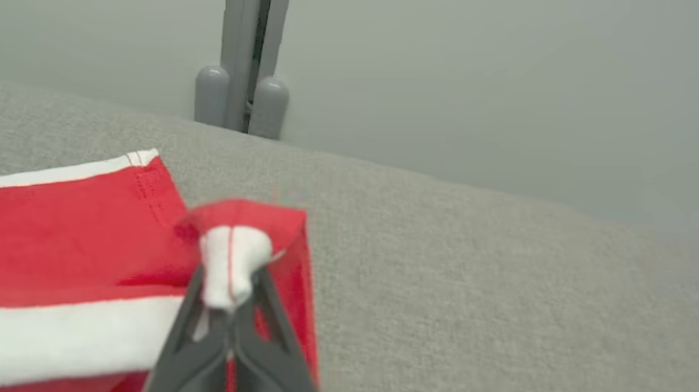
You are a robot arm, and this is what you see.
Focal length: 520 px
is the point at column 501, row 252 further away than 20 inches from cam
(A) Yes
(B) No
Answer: B
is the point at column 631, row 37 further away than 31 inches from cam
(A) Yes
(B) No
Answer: B
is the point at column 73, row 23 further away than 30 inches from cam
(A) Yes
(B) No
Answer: B
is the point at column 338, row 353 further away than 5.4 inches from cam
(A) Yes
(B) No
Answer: A
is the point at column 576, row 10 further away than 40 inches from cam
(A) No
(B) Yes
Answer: A
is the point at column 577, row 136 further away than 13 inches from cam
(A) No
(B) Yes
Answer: B
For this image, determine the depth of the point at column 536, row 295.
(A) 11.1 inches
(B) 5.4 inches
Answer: A
